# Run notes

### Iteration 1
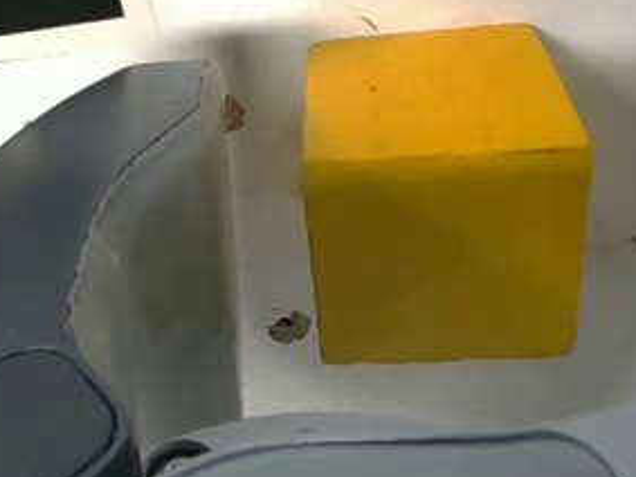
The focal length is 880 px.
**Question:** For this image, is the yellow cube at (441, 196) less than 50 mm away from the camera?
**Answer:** no

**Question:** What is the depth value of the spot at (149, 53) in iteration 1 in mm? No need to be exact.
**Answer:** 159


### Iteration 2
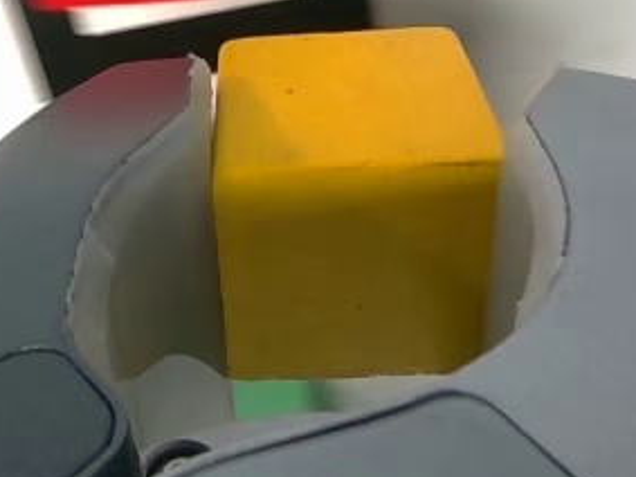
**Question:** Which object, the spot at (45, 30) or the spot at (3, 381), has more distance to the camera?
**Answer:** spot at (45, 30)


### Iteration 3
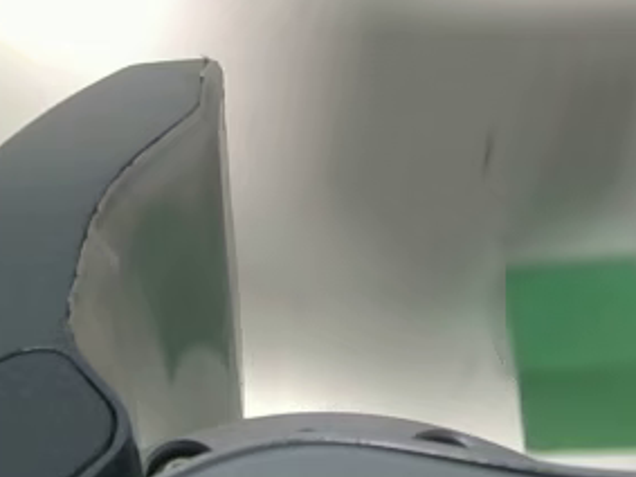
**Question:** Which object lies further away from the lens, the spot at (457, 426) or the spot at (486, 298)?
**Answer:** spot at (457, 426)

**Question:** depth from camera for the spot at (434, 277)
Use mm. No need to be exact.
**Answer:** 282

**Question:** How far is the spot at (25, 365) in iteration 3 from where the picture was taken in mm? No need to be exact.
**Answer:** 73

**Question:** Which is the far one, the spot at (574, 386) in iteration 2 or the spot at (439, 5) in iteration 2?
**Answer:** spot at (439, 5) in iteration 2

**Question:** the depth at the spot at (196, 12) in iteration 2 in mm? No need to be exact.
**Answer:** 233

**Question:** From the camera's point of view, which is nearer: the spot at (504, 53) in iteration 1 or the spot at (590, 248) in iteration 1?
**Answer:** spot at (504, 53) in iteration 1

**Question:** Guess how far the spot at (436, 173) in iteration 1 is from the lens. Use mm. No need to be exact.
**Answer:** 119

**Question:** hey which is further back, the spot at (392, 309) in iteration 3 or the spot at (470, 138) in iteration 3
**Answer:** spot at (392, 309) in iteration 3

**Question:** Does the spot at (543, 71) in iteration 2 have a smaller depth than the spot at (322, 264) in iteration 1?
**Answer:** no

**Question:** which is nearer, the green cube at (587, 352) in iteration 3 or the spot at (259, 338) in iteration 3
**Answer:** green cube at (587, 352) in iteration 3

